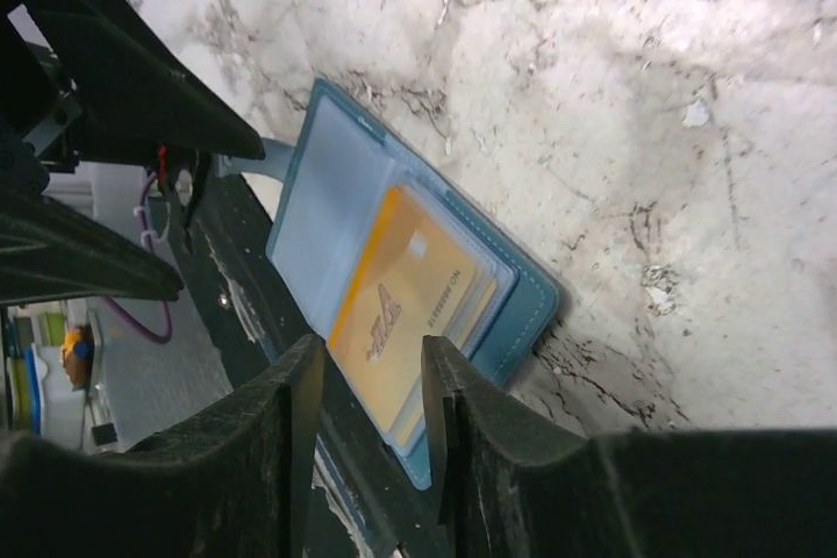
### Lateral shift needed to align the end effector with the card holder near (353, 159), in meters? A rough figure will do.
0.01 meters left

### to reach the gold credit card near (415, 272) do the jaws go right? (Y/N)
Y

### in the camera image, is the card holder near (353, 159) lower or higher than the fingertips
higher

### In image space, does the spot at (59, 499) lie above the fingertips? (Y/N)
N

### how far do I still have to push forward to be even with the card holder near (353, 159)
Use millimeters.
~95 millimeters

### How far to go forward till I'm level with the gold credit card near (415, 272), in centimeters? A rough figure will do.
~4 centimeters

